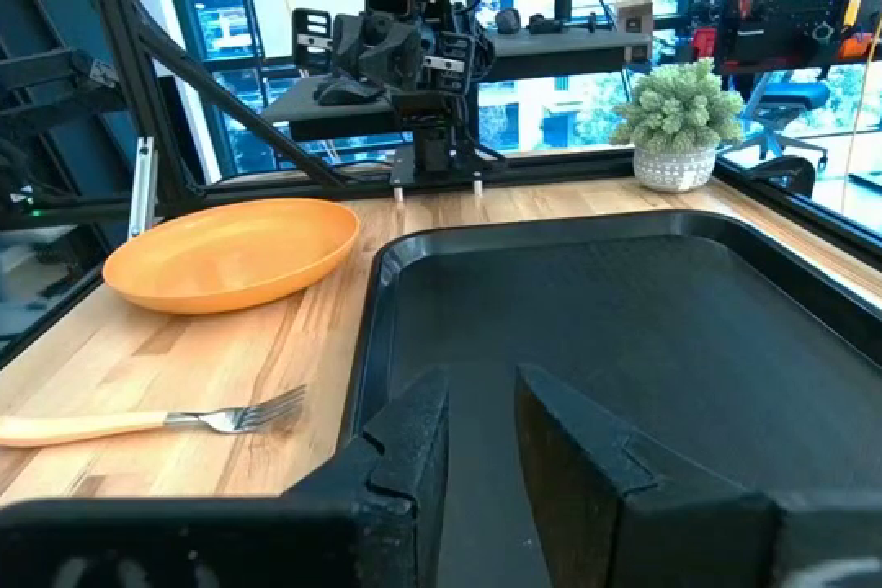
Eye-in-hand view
How long is a straight line from the fingertips to the yellow-orange handle seen at [13, 432] in centimetres?
36.5 cm

